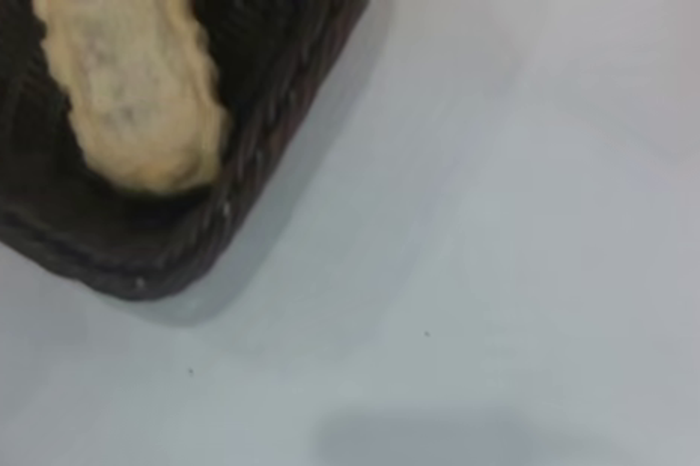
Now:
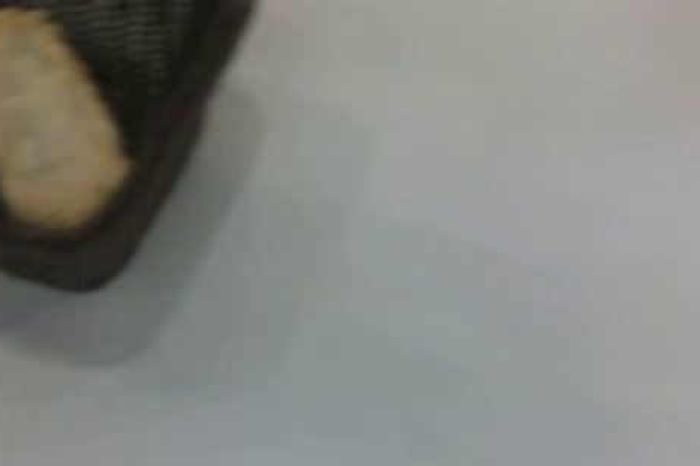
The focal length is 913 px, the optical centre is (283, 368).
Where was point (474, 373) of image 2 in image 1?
[588, 380]
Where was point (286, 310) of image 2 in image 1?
[388, 278]
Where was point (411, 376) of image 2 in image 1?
[516, 376]
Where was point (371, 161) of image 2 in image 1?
[517, 84]
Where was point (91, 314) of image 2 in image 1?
hidden
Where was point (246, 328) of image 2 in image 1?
[340, 296]
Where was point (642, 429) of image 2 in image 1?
out of view
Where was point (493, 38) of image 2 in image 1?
out of view
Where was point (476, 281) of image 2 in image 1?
[613, 264]
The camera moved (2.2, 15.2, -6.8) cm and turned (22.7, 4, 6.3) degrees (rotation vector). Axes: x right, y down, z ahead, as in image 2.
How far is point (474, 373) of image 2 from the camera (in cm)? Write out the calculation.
In image 1: (588, 380)
Lens distortion: small
Corrected for the turn = (588, 380) rotated by (-22.7, -4, -6.3) degrees = (560, 725)
Parallax in y = 725 - 373 = 352 px
Pixels from centre = 725 - 368 = 357 px
Depth = (focal length · move down - pixels from centre · move ahead) / parallax = (913 · 15.2 - 357 · (-6.8)) / 352 = (13877.6 - (-2427.6)) / 352 = 16305.2 / 352 = 46.3 cm
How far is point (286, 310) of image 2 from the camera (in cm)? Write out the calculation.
In image 1: (388, 278)
Lens distortion: small
Corrected for the turn = (388, 278) rotated by (-22.7, -4, -6.3) degrees = (336, 639)
Parallax in y = 639 - 310 = 329 px
Pixels from centre = 639 - 368 = 271 px
Depth = (focal length · move down - pixels from centre · move ahead) / parallax = (913 · 15.2 - 271 · (-6.8)) / 329 = (13877.6 - (-1842.8)) / 329 = 15720.4 / 329 = 47.8 cm
